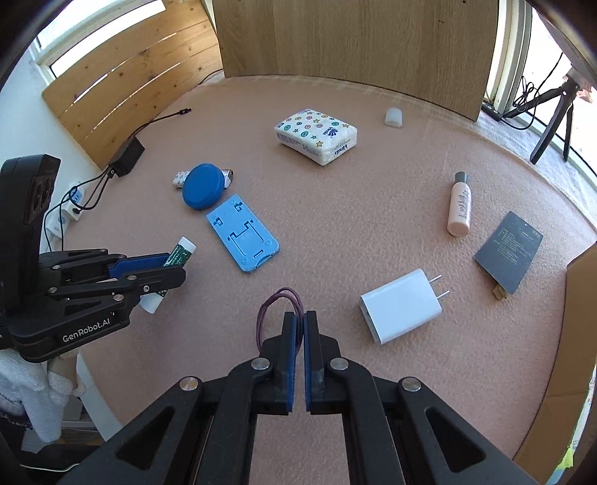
(1) Hey, which is nearer the camera, pixel x=458, y=128 or pixel x=428, y=210?
Solution: Pixel x=428, y=210.
(2) Is pixel x=141, y=400 nearer to the point the photo was taken from than pixel x=162, y=140? True or false?
Solution: True.
(3) Report the point-to-point distance between pixel x=200, y=303 and pixel x=428, y=210. In cm, please.
Solution: 21.4 cm.
(4) Compare the depth of pixel x=109, y=240 and pixel x=200, y=303; which is closer to the camera?
Solution: Pixel x=200, y=303.
(5) How distant is pixel x=109, y=240 from pixel x=162, y=140, in cm?
Solution: 20.3 cm.
(6) In three-dimensional space, how far apart are pixel x=458, y=128 and pixel x=188, y=287, in cm?
Solution: 37.9 cm.
(7) What's the distance from my viewpoint to pixel x=188, y=287, in cm?
Solution: 18.6 cm.
